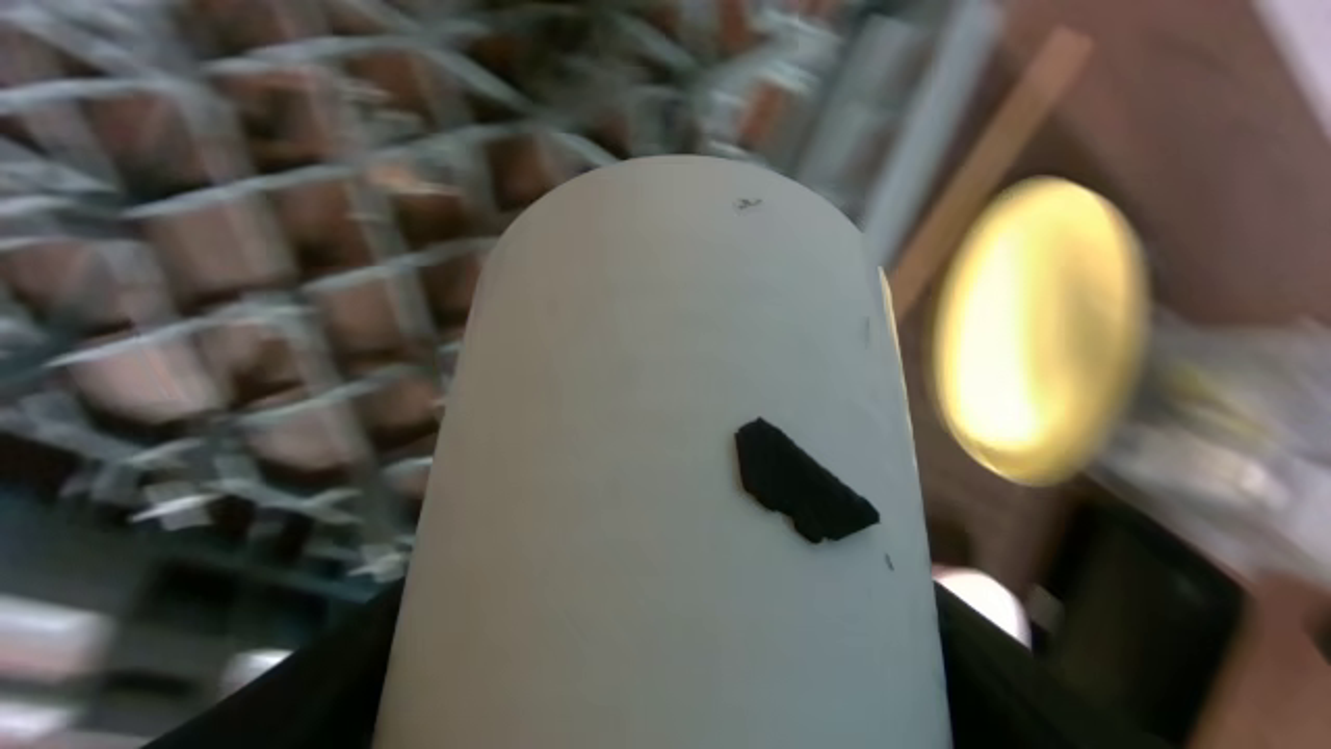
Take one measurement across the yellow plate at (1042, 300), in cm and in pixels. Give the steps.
Real span ≈ 18.6 cm
Edges: (1004, 474), (1076, 185)
Span in pixels = √((1076 - 1004)² + (474 - 185)²) = 298 px
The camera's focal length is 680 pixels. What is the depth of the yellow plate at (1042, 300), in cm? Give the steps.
Distance = focal length × real span / span in pixels = 680 × 18.6 / 298 = 42.4 cm
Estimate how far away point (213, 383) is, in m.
0.236
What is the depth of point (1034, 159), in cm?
41.6
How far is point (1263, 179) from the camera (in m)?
0.546
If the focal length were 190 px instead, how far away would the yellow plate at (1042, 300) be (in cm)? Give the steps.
Distance = focal length × real span / span in pixels = 190 × 18.6 / 298 = 11.9 cm
